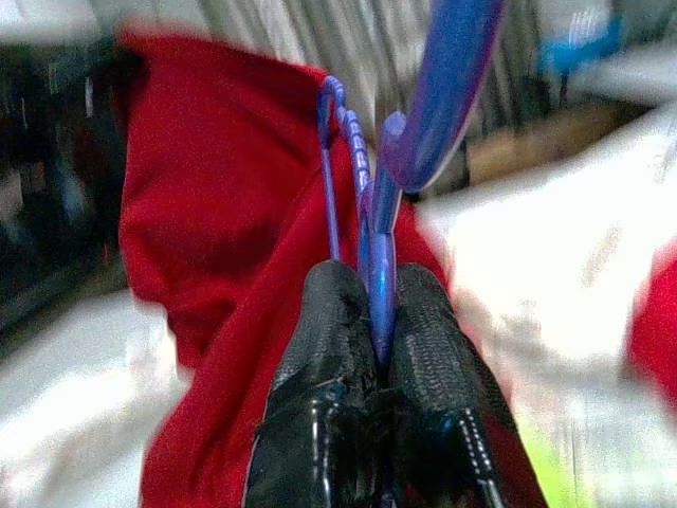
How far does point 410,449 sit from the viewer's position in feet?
0.197

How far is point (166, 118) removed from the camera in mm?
230

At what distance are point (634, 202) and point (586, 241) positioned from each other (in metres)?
0.044

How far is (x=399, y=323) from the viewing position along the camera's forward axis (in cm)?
7.3

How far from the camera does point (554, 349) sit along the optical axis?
0.807 ft

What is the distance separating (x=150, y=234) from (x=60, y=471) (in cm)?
34.2

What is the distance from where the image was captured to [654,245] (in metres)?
0.263

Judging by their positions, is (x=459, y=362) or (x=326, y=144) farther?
(x=326, y=144)

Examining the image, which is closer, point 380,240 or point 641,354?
point 380,240

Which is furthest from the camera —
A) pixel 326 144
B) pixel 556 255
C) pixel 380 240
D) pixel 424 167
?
pixel 556 255

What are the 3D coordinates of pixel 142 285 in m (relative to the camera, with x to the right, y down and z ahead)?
(-0.106, 0.018, 0.239)

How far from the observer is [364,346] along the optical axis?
0.220 feet

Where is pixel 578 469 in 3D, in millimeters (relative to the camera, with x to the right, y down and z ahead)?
(113, 100, 196)

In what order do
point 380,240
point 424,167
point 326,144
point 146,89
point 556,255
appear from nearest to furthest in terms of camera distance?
point 424,167 → point 380,240 → point 326,144 → point 146,89 → point 556,255

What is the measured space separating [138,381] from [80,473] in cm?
10.2

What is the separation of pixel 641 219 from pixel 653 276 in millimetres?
68

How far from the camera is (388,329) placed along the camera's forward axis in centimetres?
7.4

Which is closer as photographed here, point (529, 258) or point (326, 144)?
point (326, 144)

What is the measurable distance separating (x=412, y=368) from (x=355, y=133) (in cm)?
8.7

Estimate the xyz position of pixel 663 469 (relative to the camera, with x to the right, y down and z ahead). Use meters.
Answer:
(0.137, 0.089, 0.177)

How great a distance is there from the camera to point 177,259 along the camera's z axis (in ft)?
0.781

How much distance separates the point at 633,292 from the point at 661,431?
9.2 cm

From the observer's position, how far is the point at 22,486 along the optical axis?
0.417 m
